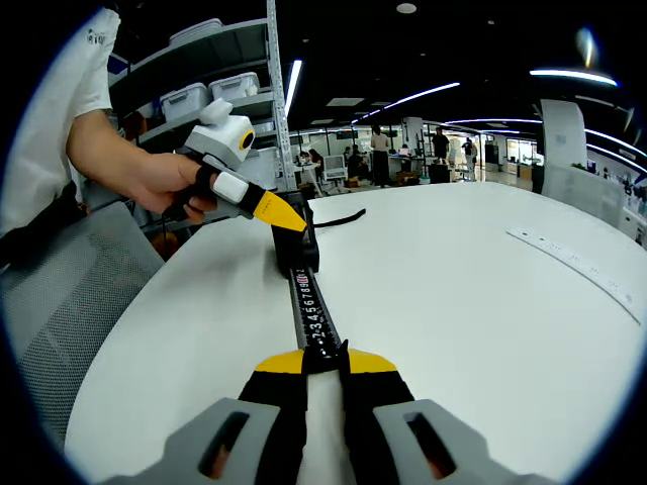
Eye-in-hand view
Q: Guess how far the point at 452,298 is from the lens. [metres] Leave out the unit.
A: 0.154
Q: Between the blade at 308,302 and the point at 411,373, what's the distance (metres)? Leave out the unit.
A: 0.091
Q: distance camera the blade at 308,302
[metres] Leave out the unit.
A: 0.160
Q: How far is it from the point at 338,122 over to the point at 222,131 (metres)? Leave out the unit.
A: 6.014
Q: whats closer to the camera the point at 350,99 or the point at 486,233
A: point at 486,233
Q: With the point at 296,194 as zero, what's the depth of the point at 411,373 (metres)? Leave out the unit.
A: -0.127
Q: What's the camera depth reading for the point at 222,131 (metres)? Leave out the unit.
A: 0.197
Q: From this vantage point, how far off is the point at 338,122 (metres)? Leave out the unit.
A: 5.160
